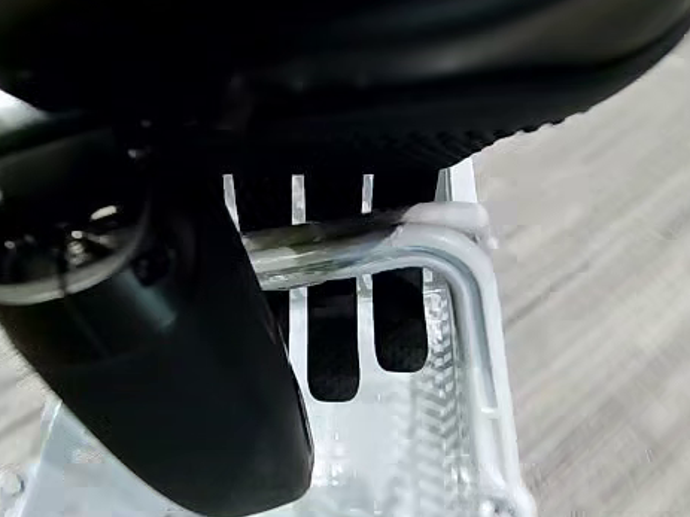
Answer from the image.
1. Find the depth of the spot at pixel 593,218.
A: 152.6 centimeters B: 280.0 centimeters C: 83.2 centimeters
C
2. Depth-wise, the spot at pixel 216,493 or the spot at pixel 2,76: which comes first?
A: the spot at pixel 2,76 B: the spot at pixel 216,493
A
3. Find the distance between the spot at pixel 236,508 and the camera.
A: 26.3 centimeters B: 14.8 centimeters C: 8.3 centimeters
C
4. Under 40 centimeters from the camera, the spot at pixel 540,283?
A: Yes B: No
B
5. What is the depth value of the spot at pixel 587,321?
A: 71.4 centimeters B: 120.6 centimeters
A
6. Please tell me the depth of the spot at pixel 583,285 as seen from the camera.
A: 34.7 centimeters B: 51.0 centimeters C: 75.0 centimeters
C
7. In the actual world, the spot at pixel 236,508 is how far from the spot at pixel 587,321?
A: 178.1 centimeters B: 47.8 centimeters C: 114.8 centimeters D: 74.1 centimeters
D
